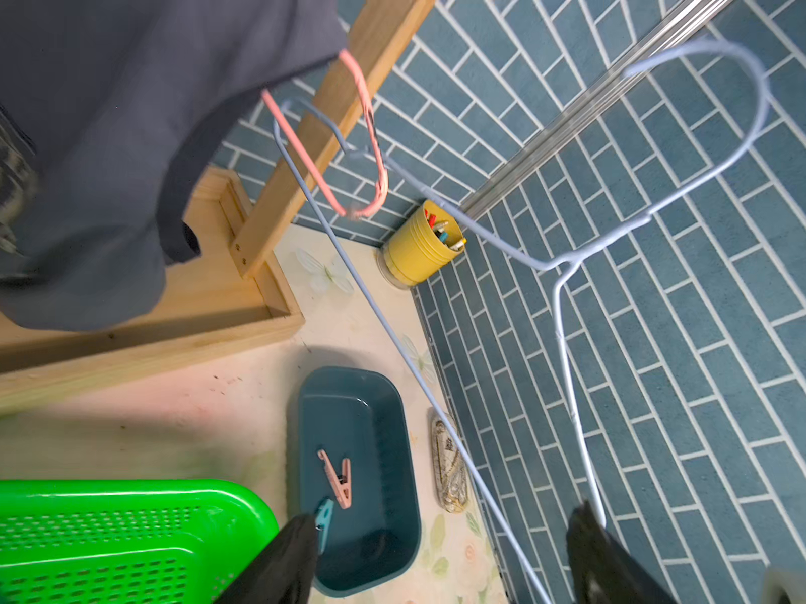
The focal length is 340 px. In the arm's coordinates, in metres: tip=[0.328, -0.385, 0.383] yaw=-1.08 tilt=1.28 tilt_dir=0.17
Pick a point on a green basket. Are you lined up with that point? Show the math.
Green basket: at (73, 542)
Going straight down, the gripper lands at: (136, 584)
Offset right in the image ≈ -0.056 m
Offset up in the image ≈ 0.023 m
Image right, in the arm's axes = (cos(yaw), sin(yaw)) = (cos(-1.08), sin(-1.08)) = (0.471, -0.882)
Image up, in the arm's axes = (-sin(yaw), cos(yaw)) = (0.882, 0.471)
Move = offset right × image right + offset up × image up = -0.056 × (0.471, -0.882) + 0.023 × (0.882, 0.471) = (-0.006, 0.060) m
New position = tip + move = (0.328, -0.385) + (-0.006, 0.060) = (0.322, -0.325) m
Length of the move = √((-0.006)² + 0.060²) = 0.060 m
Lined up (within 0.02 m)? 0.060 ≥ 0.02, so no
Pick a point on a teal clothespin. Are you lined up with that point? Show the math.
Teal clothespin: at (325, 512)
Going straight down, the gripper lands at: (136, 584)
Offset right in the image ≈ 0.163 m
Offset up in the image ≈ 0.076 m
Image right, in the arm's axes = (cos(yaw), sin(yaw)) = (cos(-1.08), sin(-1.08)) = (0.471, -0.882)
Image up, in the arm's axes = (-sin(yaw), cos(yaw)) = (0.882, 0.471)
Move = offset right × image right + offset up × image up = 0.163 × (0.471, -0.882) + 0.076 × (0.882, 0.471) = (0.144, -0.108) m
New position = tip + move = (0.328, -0.385) + (0.144, -0.108) = (0.472, -0.493) m
Length of the move = √(0.144² + (-0.108)²) = 0.180 m
Lined up (within 0.02 m)? 0.180 ≥ 0.02, so no
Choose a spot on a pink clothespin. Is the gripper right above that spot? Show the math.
Pink clothespin: at (338, 481)
Going straight down, the gripper lands at: (136, 584)
Offset right in the image ≈ 0.170 m
Offset up in the image ≈ 0.111 m
Image right, in the arm's axes = (cos(yaw), sin(yaw)) = (cos(-1.08), sin(-1.08)) = (0.471, -0.882)
Image up, in the arm's axes = (-sin(yaw), cos(yaw)) = (0.882, 0.471)
Move = offset right × image right + offset up × image up = 0.170 × (0.471, -0.882) + 0.111 × (0.882, 0.471) = (0.178, -0.098) m
New position = tip + move = (0.328, -0.385) + (0.178, -0.098) = (0.506, -0.483) m
Length of the move = √(0.178² + (-0.098)²) = 0.203 m
Lined up (within 0.02 m)? 0.203 ≥ 0.02, so no
